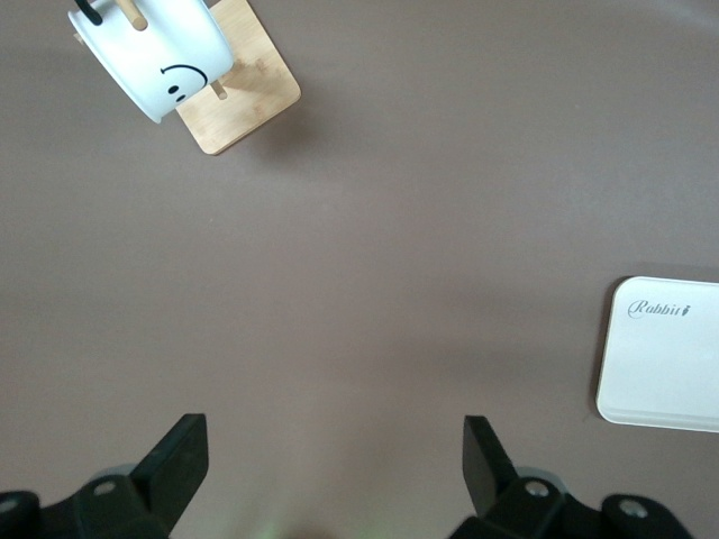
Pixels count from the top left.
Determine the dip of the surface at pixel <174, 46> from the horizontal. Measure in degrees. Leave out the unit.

42

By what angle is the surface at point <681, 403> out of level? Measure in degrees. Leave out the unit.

1

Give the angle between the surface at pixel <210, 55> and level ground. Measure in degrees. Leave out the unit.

63

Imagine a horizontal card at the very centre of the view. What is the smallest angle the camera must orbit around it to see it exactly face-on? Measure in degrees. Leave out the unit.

7

